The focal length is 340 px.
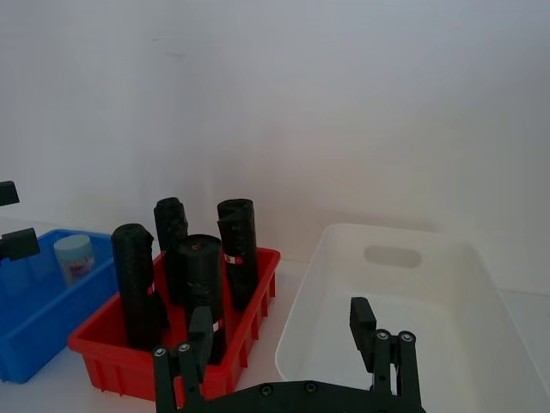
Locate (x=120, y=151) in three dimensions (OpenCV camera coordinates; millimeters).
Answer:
(-288, -104, 634)

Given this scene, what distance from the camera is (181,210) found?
1.496 ft

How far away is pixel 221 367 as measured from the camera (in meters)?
0.318

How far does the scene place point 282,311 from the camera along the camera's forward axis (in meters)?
0.490

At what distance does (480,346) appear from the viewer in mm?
355

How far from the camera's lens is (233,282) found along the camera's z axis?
0.463 metres

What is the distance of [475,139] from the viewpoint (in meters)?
0.460

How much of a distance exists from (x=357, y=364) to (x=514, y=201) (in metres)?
0.322

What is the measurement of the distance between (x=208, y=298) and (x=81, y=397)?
0.600ft

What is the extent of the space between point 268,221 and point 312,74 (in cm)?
25.9

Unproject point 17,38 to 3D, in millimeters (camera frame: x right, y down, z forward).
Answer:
(-453, -298, 595)

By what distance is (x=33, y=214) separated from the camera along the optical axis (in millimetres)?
769

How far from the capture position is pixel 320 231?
1.933 feet

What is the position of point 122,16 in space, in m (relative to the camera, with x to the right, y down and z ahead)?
(-0.239, -0.300, 0.529)

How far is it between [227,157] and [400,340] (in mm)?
481

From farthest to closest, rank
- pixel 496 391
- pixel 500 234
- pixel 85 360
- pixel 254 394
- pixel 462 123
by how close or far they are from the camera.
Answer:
1. pixel 500 234
2. pixel 462 123
3. pixel 85 360
4. pixel 496 391
5. pixel 254 394

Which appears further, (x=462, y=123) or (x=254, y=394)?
(x=462, y=123)

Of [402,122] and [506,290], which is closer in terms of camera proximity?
[402,122]

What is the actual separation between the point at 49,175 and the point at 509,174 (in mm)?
834

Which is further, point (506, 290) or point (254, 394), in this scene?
point (506, 290)

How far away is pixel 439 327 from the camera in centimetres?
43.6

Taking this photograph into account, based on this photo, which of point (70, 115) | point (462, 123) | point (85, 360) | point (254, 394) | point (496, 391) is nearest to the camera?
point (254, 394)

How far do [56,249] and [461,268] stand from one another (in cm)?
57.3
